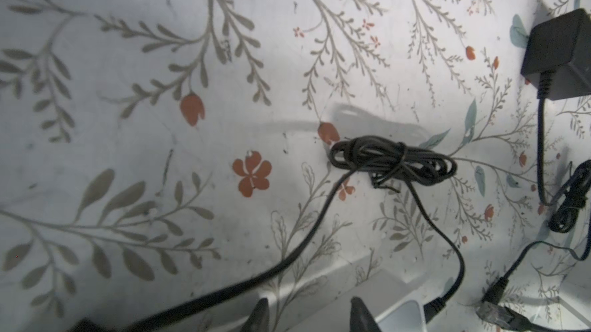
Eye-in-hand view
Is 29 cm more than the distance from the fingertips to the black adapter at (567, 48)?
yes
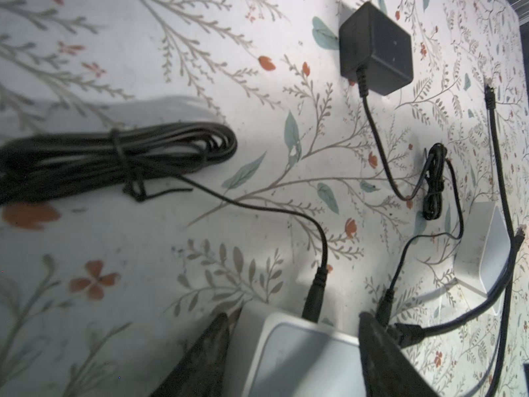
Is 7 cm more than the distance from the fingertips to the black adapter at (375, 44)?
no
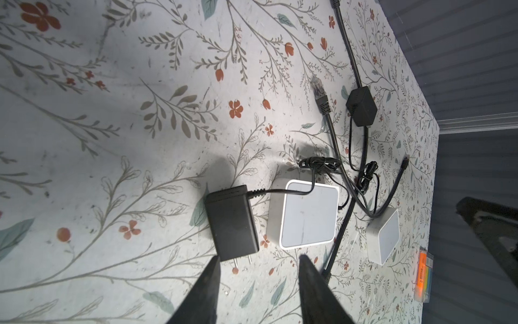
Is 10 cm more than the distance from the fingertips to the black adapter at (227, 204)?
yes
